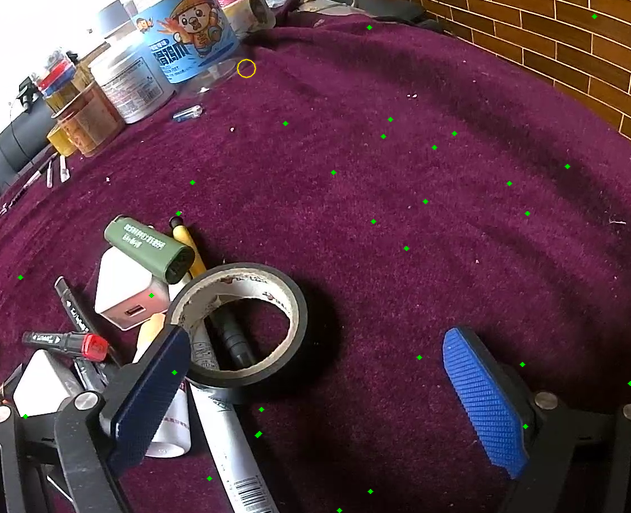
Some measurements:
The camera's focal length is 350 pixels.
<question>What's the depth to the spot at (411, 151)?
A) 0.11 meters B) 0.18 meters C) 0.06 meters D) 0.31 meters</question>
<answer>B)</answer>
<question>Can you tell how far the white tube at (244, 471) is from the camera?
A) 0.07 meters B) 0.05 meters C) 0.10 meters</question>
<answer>C)</answer>
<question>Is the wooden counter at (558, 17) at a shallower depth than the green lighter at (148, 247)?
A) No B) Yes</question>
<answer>A)</answer>
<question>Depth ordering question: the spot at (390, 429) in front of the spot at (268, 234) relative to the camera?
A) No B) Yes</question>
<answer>B)</answer>
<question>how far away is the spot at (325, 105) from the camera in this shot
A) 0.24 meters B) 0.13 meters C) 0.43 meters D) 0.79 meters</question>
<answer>A)</answer>
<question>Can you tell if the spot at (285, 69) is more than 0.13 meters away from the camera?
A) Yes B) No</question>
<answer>A)</answer>
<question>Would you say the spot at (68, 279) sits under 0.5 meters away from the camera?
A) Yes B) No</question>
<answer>A)</answer>
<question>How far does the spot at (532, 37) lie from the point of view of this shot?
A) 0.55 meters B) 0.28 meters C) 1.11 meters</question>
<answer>A)</answer>
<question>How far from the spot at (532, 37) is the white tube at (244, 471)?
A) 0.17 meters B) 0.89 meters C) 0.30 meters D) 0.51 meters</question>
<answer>B)</answer>
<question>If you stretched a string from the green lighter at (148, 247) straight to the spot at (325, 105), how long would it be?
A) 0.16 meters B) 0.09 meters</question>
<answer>A)</answer>
